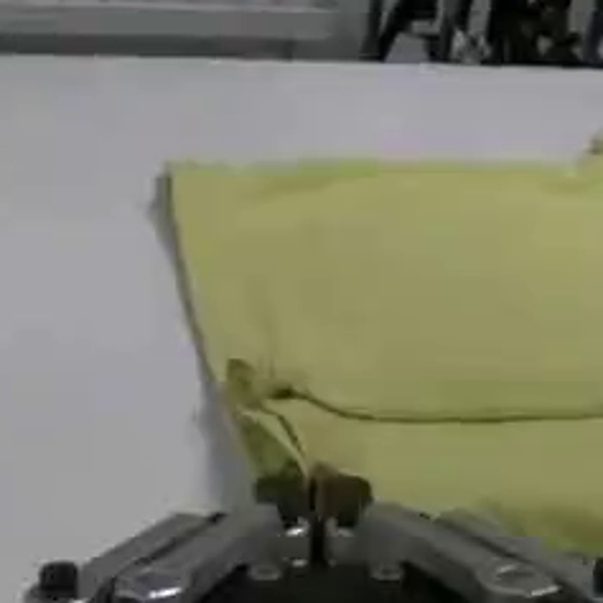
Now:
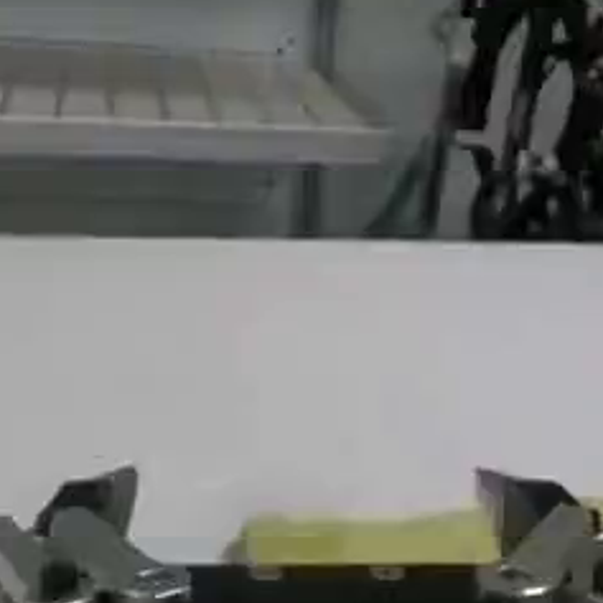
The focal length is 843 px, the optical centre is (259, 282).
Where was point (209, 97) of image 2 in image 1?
out of view
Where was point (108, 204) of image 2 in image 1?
hidden
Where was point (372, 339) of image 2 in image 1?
[272, 106]
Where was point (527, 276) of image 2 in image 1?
[394, 80]
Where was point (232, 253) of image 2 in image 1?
[187, 65]
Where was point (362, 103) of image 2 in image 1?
out of view
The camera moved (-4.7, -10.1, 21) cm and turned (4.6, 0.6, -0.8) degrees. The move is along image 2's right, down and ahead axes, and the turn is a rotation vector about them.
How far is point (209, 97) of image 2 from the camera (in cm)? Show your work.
Match in image 1: out of view, so can't triangulate
Depth: about 101.1 cm
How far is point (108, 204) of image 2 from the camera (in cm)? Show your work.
Match in image 1: hidden, so can't triangulate
Depth: about 124.8 cm
